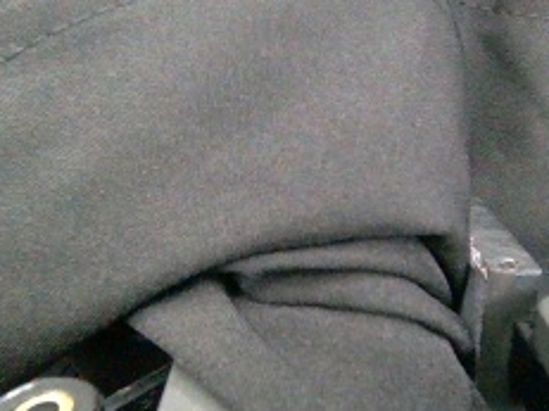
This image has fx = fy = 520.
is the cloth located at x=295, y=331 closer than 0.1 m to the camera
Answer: yes
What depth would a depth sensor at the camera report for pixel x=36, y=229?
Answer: 0.076 m
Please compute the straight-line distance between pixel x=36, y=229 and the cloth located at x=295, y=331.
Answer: 0.039 m
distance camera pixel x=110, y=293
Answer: 0.073 m
